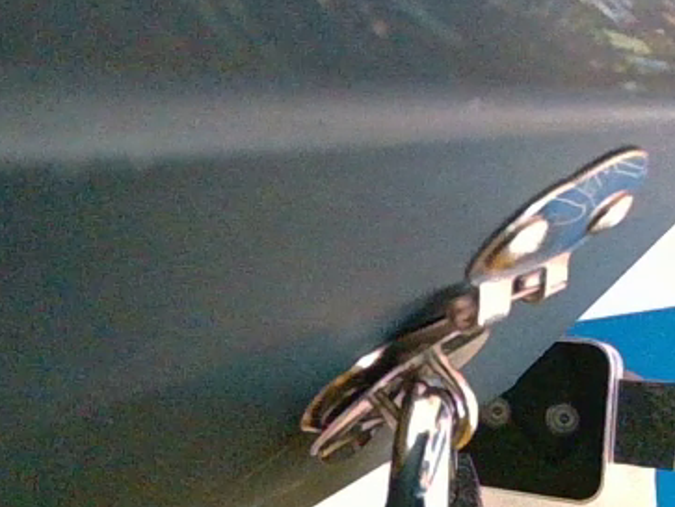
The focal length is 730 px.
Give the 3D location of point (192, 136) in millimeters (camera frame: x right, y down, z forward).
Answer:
(-8, -6, 41)

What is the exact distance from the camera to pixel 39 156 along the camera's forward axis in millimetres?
36

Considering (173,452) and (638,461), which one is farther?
(638,461)

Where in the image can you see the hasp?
[556, 233]

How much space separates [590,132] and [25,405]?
53 millimetres

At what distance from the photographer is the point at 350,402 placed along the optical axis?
80mm

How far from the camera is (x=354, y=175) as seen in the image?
0.165 ft

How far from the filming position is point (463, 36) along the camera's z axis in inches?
2.37

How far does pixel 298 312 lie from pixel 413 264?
12 mm

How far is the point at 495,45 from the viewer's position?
6.2 cm

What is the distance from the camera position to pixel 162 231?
0.044m

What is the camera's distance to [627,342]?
2.231ft

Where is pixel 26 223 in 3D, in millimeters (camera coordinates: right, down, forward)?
(-15, -1, 38)

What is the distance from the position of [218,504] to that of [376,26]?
0.057m

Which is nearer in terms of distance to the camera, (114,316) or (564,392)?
(114,316)

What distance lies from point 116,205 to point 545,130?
0.038m

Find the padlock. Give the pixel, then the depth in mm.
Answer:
(415, 493), 64 mm

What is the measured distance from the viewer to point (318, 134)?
0.046 m
